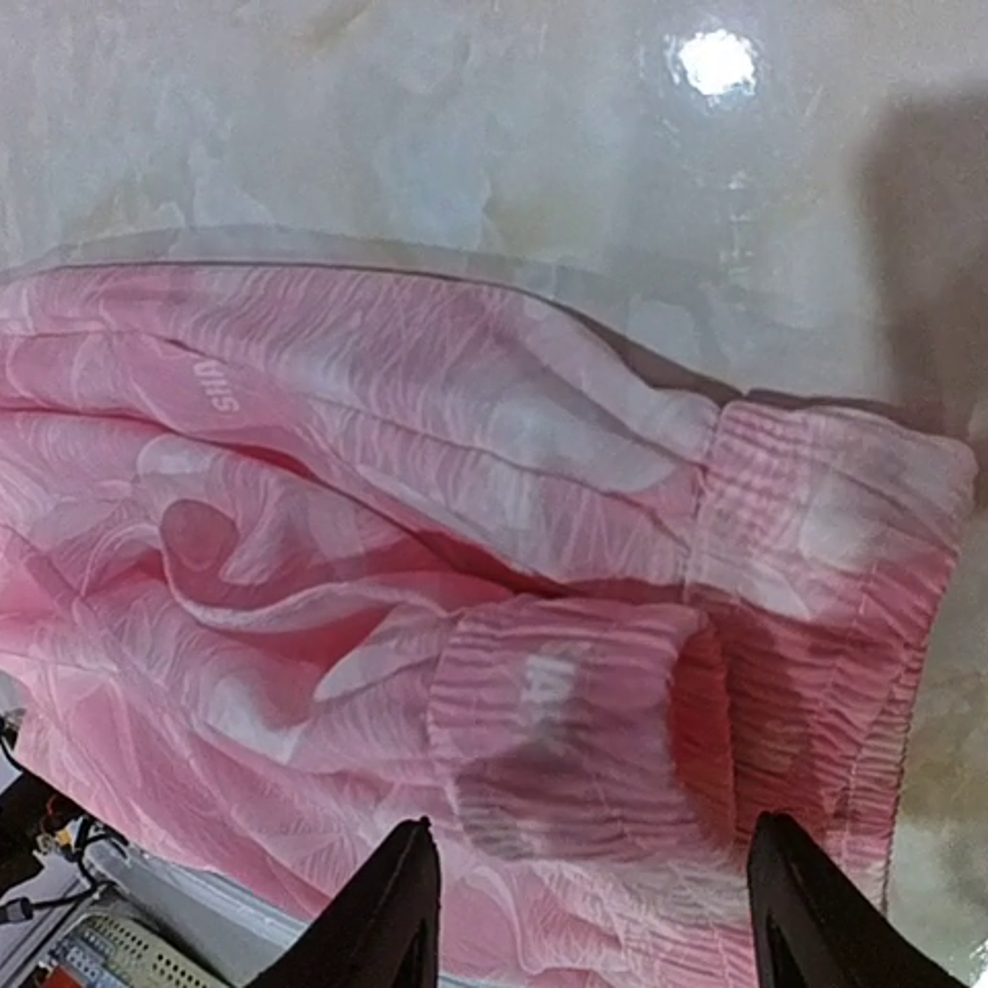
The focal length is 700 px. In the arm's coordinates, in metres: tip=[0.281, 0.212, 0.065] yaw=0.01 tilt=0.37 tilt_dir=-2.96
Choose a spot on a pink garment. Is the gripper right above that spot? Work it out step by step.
Pink garment: at (328, 554)
Going straight down, the gripper lands at: (632, 767)
Offset right in the image ≈ -0.079 m
Offset up in the image ≈ 0.009 m
Image right, in the arm's axes = (cos(yaw), sin(yaw)) = (cos(0.01), sin(0.01)) = (1.000, 0.010)
Image up, in the arm's axes = (-sin(yaw), cos(yaw)) = (-0.010, 1.000)
Move = offset right × image right + offset up × image up = -0.079 × (1.000, 0.010) + 0.009 × (-0.010, 1.000) = (-0.079, 0.008) m
Target = tip + move = (0.281, 0.212) + (-0.079, 0.008) = (0.202, 0.220) m
Distance to move = √((-0.079)² + 0.008²) = 0.079 m
Lined up (within 0.02 m)? 0.079 ≥ 0.02, so no
